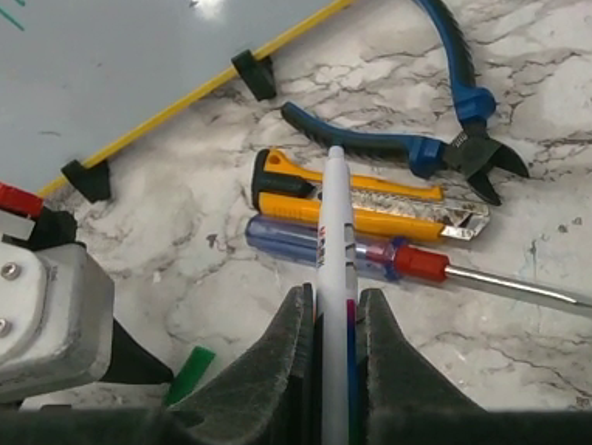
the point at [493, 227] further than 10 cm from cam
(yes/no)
Yes
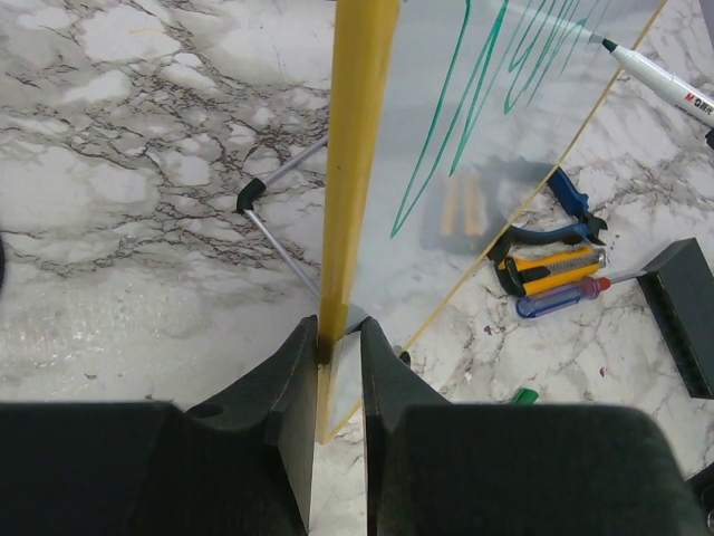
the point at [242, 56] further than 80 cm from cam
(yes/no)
No
